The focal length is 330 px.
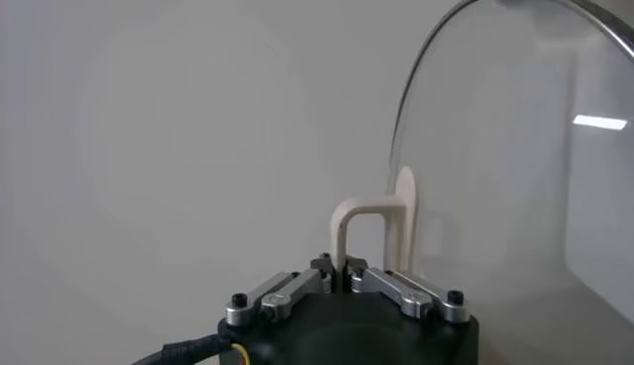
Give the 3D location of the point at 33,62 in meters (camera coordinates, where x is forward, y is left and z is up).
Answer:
(0.632, 0.563, 0.240)

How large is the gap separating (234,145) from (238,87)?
0.343 ft

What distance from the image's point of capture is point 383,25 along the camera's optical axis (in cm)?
52.4

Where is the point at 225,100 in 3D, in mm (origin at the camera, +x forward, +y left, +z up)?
(591, 172, 154)

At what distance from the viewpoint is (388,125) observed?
571mm

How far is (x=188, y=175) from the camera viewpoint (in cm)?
64.0

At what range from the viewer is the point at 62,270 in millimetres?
740

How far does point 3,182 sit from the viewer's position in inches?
27.64

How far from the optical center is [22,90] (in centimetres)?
64.9

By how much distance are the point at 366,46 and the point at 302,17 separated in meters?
0.115

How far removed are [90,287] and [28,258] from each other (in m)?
0.159

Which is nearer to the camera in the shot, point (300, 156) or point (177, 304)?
point (300, 156)

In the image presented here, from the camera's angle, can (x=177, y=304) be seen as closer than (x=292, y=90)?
No

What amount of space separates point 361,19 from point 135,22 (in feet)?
1.316

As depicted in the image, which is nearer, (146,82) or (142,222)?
(146,82)

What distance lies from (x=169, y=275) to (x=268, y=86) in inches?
18.17

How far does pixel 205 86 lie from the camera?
58.9 centimetres

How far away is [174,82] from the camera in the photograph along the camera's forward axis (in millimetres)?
594

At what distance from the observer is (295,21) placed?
540 millimetres

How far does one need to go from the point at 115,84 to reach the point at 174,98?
12.1 centimetres

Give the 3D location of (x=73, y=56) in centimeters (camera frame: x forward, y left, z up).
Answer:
(61.1, 46.8, 24.5)
